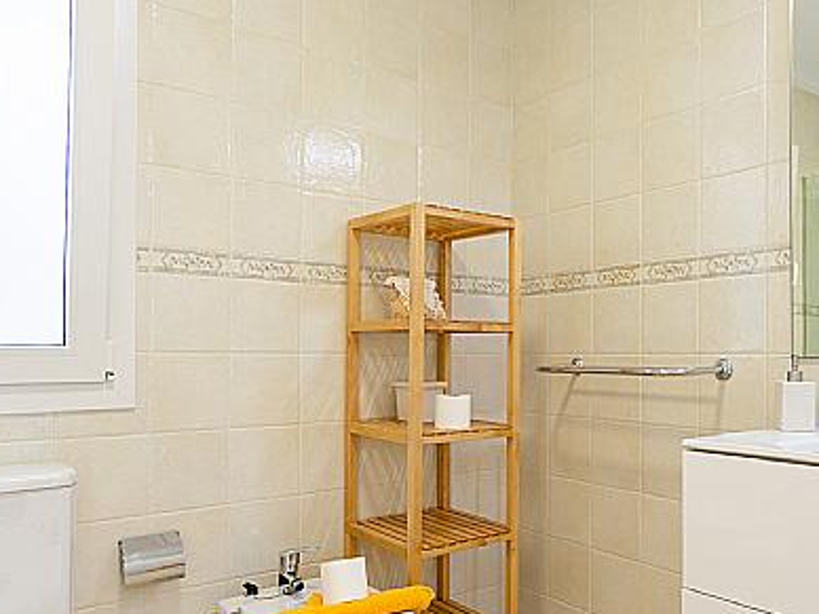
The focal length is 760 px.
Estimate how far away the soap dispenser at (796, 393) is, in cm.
179.5
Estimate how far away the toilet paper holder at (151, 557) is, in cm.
190.9
